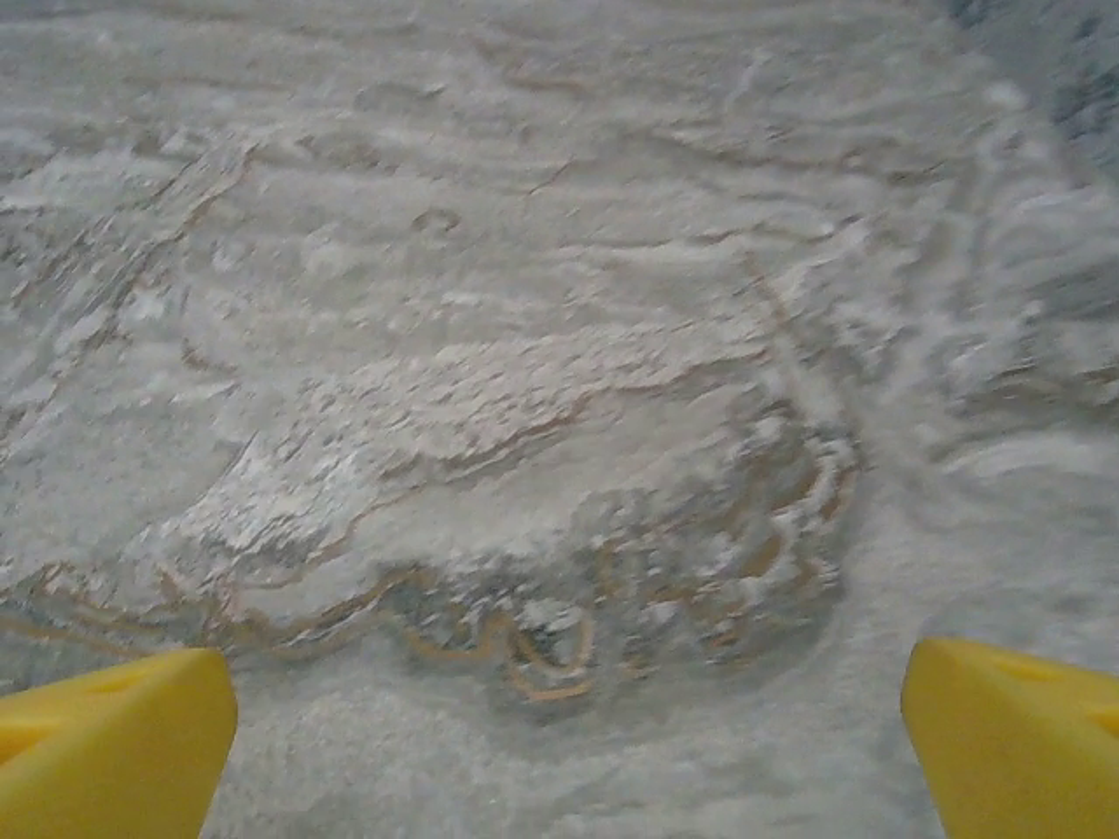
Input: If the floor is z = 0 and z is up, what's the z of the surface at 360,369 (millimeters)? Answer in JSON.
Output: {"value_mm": 0}
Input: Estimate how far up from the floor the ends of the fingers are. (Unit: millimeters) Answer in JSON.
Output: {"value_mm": 41}
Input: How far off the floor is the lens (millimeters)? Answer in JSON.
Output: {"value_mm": 137}
